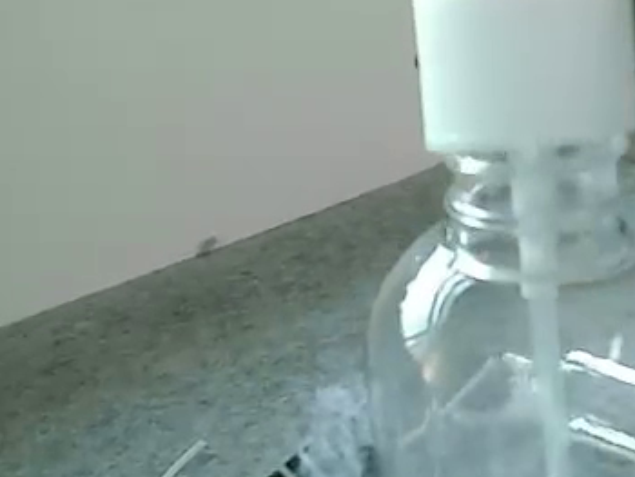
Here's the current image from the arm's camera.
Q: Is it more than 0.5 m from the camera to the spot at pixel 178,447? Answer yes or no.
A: no
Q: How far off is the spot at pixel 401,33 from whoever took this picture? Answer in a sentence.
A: The image puts the spot at pixel 401,33 at a depth of 0.556 m.
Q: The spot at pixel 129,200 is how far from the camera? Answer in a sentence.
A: The scene depth at the spot at pixel 129,200 is 0.499 m.
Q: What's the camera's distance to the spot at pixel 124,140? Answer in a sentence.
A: The spot at pixel 124,140 lies at roughly 0.488 m from the camera.
